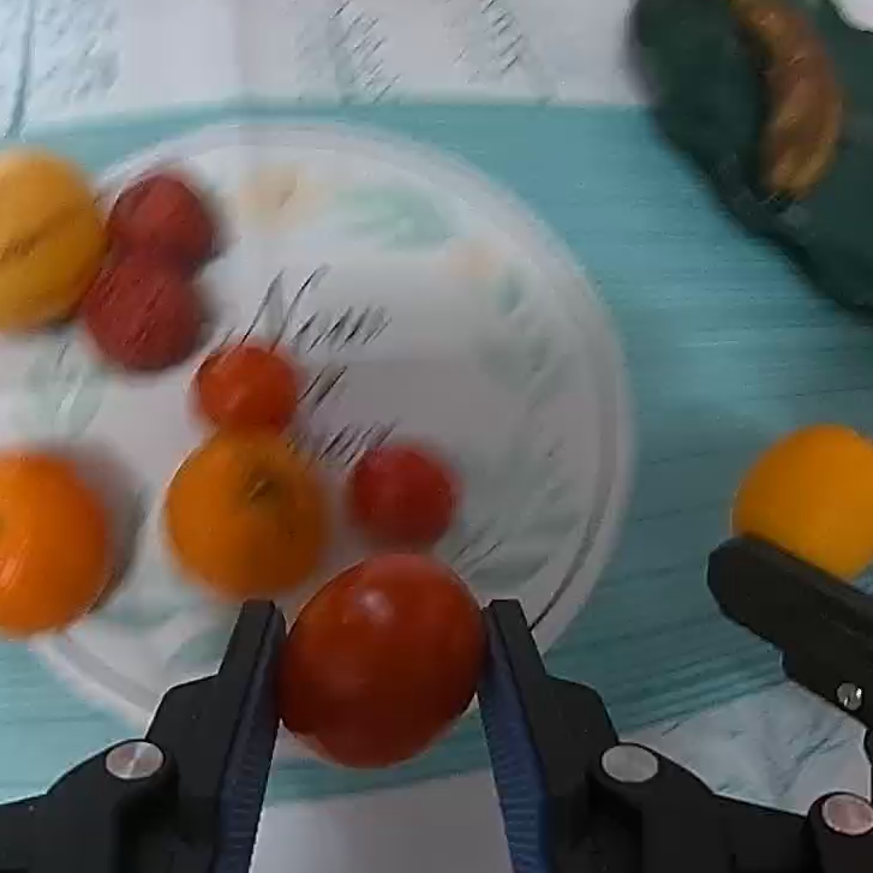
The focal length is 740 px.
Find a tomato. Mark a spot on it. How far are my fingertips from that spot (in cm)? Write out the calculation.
Where the fingertips would meet: pixel (367, 630), depth ≈ 13.1 cm
Tomato: pixel (383, 656), depth ≈ 10.3 cm
Ahead = object depth - fingertip depth = 10.3 - 13.1 = -2.8 cm
Right of the fingertips ≈ 0.2 cm
Down from the fingertips ≈ -0.3 cm
Distance = √(ahead² + right² + down²) = √((-2.8)² + 0.2² + (-0.3)²) = 2.8 cm
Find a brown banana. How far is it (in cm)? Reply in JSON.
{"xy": [796, 71], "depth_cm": 25.4}
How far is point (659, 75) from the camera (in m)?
0.249
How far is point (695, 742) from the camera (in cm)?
18.3
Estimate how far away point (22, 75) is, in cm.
24.8
